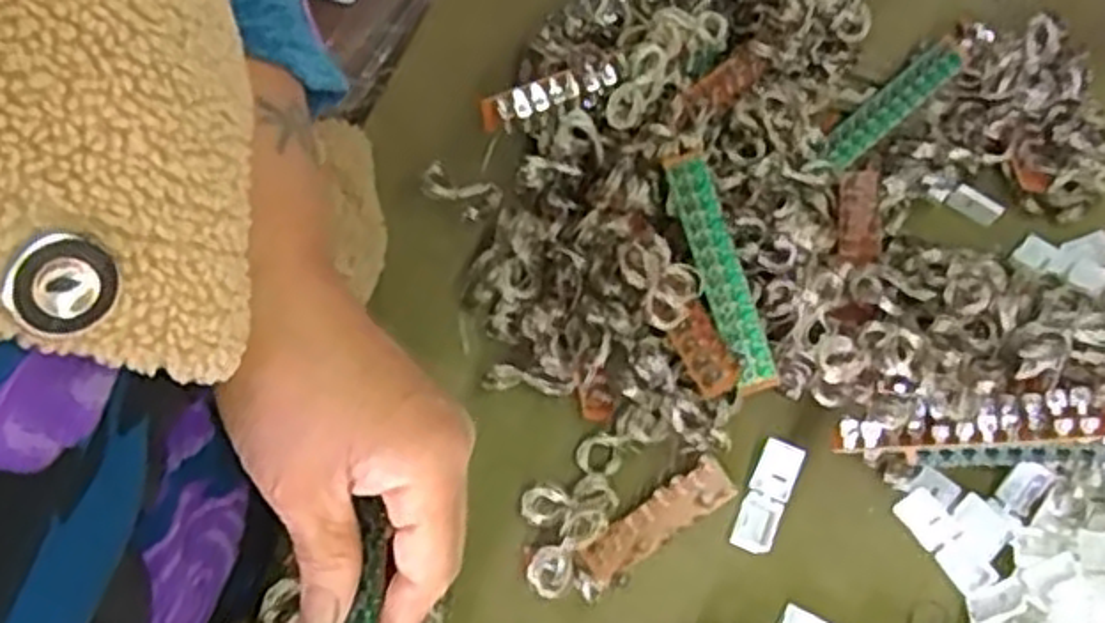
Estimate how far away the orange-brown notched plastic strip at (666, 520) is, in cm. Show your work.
Edges: (585, 573), (725, 472)
Actual span ≈ 8.4 cm
Span in pixels = √((725 - 585)² + (573 - 472)²) = 173 px
Focal length ≈ 1030 px
Distance = focal length · actual span / span in pixels = 1030 · 8.4 / 173 = 50.0 cm
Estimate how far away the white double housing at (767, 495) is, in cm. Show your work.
Edges: (788, 442), (747, 552)
Actual span ≈ 5.8 cm
Span in pixels = √((788 - 747)² + (552 - 442)²) = 117 px
Distance = focal length · actual span / span in pixels = 1030 · 5.8 / 117 = 51.1 cm
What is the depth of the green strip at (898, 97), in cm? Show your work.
Edges: (818, 165), (957, 47)
Actual span ≈ 10.3 cm
Span in pixels = √((957 - 818)² + (165 - 47)²) = 182 px
Distance = focal length · actual span / span in pixels = 1030 · 10.3 / 182 = 58.3 cm
